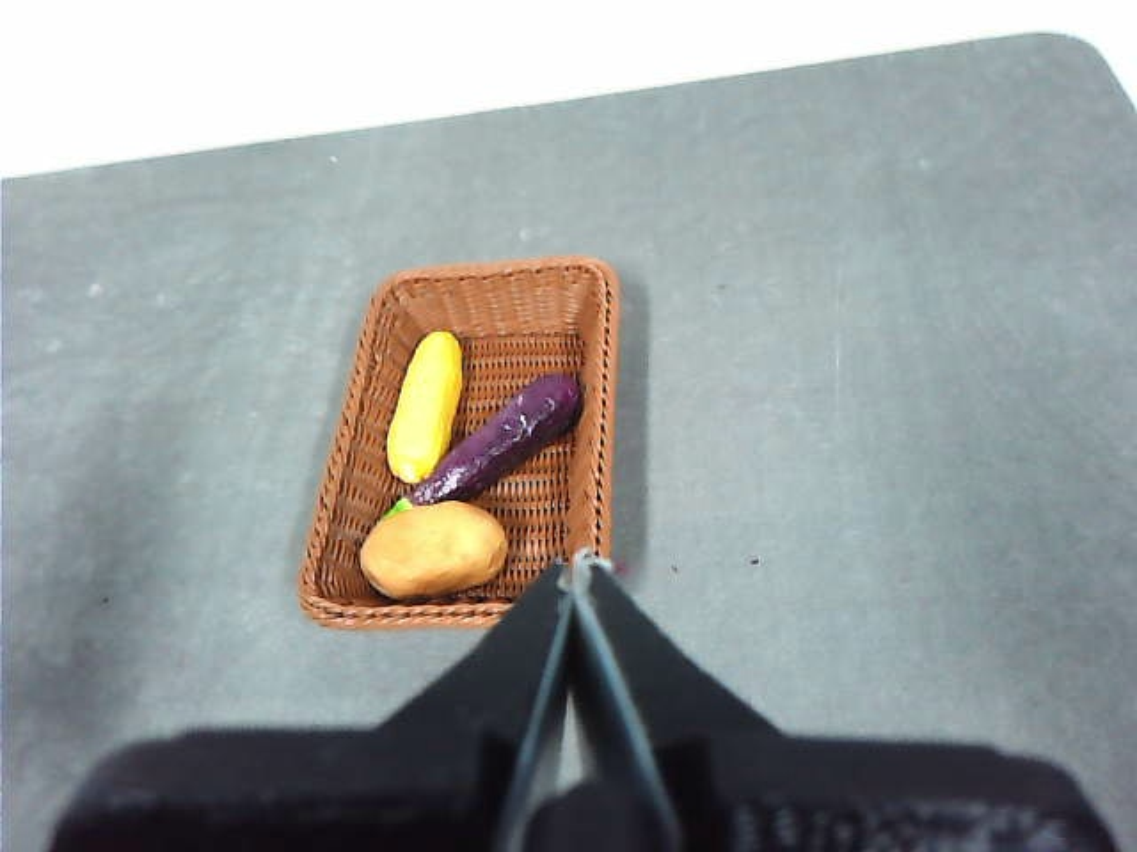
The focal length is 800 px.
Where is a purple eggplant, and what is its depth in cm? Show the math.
Location: (539, 416)
Edge pixels: (413, 505), (578, 385)
Size in pixels = √((578 - 413)² + (505 - 385)²) = 204 px
True size ≈ 14.1 cm
Depth = focal length × true size / size in pixels = 800 × 14.1 / 204 = 55.3 cm
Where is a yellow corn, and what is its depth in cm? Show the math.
Location: (416, 435)
Edge pixels: (398, 398), (454, 415)
Size in pixels = √((454 - 398)² + (415 - 398)²) = 59 px
True size ≈ 4.1 cm
Depth = focal length × true size / size in pixels = 800 × 4.1 / 59 = 55.6 cm
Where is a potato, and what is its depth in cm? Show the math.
Location: (429, 551)
Edge pixels: (363, 567), (503, 532)
Size in pixels = √((503 - 363)² + (567 - 532)²) = 144 px
True size ≈ 8.7 cm
Depth = focal length × true size / size in pixels = 800 × 8.7 / 144 = 48.3 cm
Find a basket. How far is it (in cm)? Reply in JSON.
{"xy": [526, 320], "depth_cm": 63.3}
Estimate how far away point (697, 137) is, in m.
0.754
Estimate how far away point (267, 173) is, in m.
0.810
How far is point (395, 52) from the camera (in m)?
0.761
